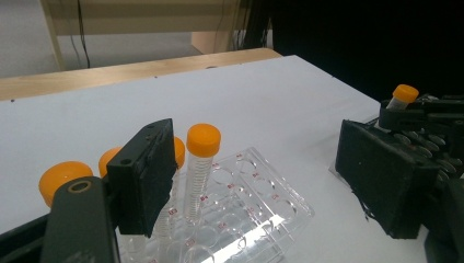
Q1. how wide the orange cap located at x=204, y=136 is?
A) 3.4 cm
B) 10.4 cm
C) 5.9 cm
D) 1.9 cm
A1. D

